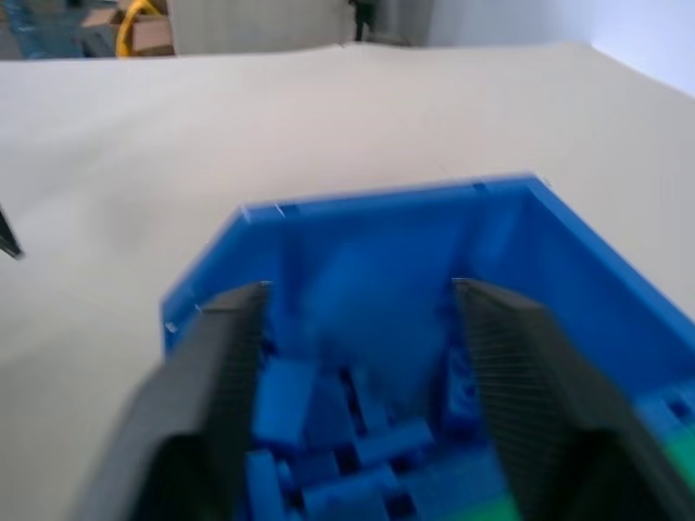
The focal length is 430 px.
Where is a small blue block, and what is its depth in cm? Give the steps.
Location: (408, 436)
Edge pixels: (357, 454), (429, 430)
Size in pixels = √((429 - 357)² + (454 - 430)²) = 76 px
Real size ≈ 3.2 cm
Depth = focal length · real size / size in pixels = 430 · 3.2 / 76 = 18.1 cm
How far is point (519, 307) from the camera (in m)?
0.08
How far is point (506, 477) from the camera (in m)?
0.07
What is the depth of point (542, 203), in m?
0.21
